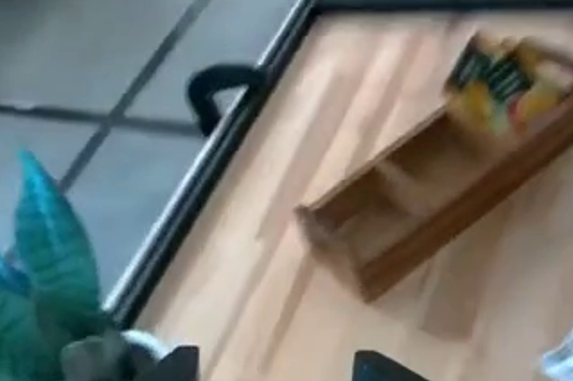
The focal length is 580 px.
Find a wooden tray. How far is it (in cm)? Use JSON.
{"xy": [435, 159], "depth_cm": 50.2}
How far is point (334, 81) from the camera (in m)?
0.633
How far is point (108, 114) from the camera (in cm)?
237.3
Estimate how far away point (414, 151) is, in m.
0.489
